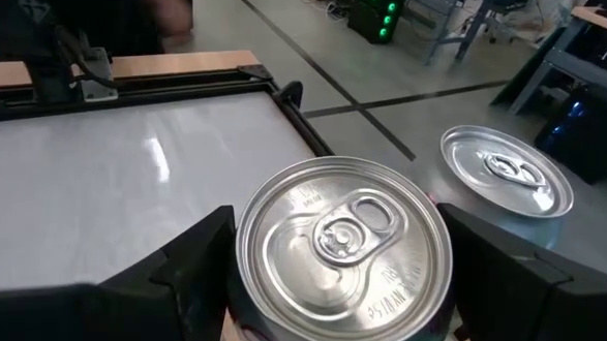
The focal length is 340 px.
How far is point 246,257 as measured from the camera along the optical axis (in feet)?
0.285

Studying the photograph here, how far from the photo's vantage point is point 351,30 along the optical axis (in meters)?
3.100

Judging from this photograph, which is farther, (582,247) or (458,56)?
(458,56)

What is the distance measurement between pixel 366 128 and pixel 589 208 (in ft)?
4.445

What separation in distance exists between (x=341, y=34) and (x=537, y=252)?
318.3 cm

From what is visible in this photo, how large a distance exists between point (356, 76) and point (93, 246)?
229.3 cm

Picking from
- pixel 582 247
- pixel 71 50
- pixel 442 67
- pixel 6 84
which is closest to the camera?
pixel 71 50

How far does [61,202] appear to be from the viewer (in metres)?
0.415

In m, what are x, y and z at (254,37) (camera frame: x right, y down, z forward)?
(-0.377, -1.031, 2.619)

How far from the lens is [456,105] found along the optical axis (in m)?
2.419

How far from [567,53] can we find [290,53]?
1864 millimetres

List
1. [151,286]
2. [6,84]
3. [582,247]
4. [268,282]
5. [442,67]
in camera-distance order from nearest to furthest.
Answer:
[151,286]
[268,282]
[6,84]
[582,247]
[442,67]

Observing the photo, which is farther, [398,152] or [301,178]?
[398,152]

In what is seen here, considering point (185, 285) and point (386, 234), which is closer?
point (185, 285)

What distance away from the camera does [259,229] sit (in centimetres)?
9.2

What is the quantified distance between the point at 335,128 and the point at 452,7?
5.508ft

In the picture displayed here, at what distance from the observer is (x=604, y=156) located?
6.633 feet

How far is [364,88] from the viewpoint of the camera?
235.7 cm

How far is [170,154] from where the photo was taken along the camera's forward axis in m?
0.509

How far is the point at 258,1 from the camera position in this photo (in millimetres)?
3218

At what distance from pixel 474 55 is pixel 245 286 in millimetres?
3713

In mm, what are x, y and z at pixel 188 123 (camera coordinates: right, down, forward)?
(-193, -79, 570)

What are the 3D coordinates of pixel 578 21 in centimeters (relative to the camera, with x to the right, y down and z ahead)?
(172.4, -93.6, 208.6)
